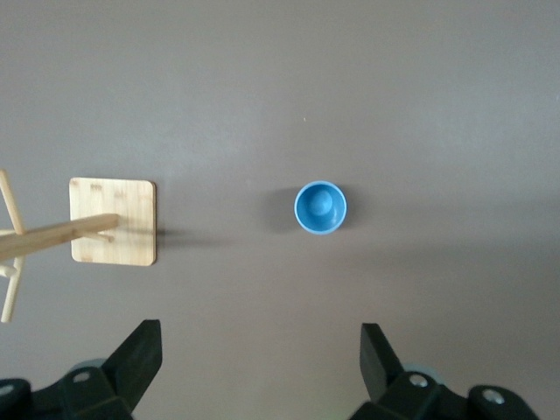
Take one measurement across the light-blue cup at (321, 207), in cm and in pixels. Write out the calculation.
Real size ≈ 8.9 cm
Edges: (294, 207), (346, 207)
Apparent size = 346 − 294 = 52 px
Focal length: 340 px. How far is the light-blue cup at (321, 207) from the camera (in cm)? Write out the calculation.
Distance from the camera = focal length × real size ÷ apparent size = 340 × 8.9 ÷ 52 = 58.2 cm
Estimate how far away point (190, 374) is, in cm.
67.0
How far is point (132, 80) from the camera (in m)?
0.608
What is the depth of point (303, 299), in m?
0.640
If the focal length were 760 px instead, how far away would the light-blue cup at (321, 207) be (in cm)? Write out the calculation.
Distance from the camera = focal length × real size ÷ apparent size = 760 × 8.9 ÷ 52 = 130.1 cm
